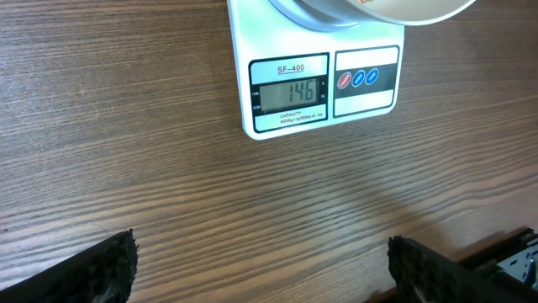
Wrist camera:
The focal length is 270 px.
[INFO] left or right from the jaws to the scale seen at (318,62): Right.
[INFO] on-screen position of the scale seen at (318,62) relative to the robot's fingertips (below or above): Above.
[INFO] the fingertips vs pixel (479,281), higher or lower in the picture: Higher.
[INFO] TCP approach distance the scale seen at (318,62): 15.2 centimetres.
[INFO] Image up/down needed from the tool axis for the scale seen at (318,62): Up.
